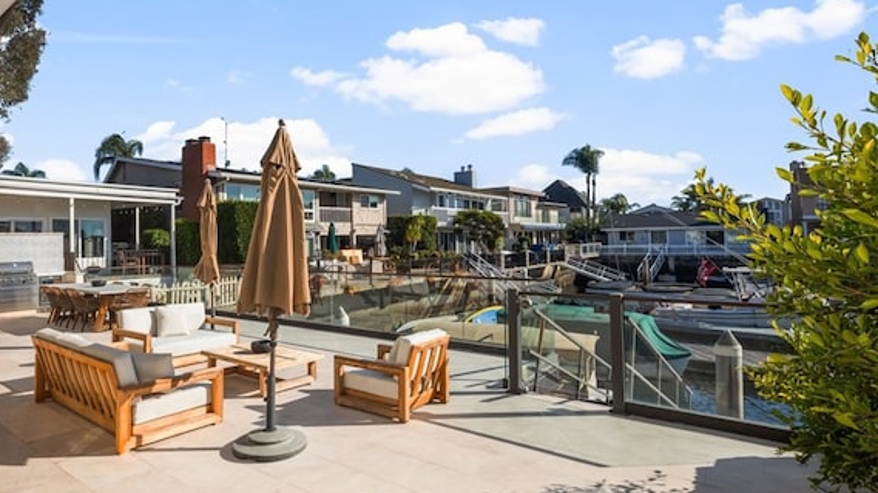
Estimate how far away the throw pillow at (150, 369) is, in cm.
441.0
